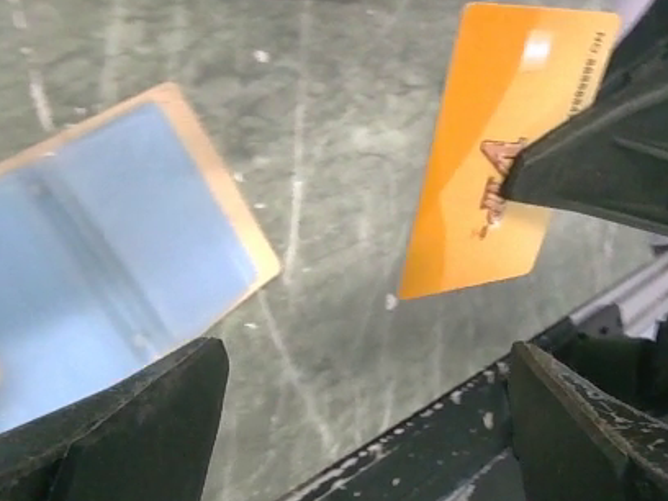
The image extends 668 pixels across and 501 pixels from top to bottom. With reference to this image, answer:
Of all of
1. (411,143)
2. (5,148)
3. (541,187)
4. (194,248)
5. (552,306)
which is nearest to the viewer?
(541,187)

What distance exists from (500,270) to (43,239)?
17.9 cm

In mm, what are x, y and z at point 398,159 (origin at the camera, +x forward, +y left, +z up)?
(410, -42, 58)

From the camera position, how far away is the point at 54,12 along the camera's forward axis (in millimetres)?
277

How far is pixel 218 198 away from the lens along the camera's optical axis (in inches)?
12.19

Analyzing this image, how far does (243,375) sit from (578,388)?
228 mm

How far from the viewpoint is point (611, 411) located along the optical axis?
10.0 centimetres

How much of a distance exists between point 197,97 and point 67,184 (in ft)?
0.258

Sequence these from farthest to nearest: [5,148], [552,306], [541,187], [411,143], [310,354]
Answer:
[552,306], [411,143], [310,354], [5,148], [541,187]

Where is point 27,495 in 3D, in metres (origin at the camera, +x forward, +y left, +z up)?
(0.079, 0.037, -0.029)

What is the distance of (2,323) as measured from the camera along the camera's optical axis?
25.0 cm

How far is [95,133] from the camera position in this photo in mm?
281

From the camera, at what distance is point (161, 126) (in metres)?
0.296

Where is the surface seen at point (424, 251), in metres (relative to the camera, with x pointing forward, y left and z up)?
(0.180, -0.026, 0.000)

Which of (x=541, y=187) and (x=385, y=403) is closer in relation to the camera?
(x=541, y=187)

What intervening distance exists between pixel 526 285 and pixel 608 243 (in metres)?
0.162

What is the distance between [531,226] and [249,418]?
7.25 inches

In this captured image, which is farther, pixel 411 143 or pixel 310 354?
pixel 411 143

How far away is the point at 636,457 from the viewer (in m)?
0.078

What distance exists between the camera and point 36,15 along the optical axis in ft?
0.892

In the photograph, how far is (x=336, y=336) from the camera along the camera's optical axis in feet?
1.189

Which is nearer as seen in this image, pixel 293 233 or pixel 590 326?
pixel 293 233
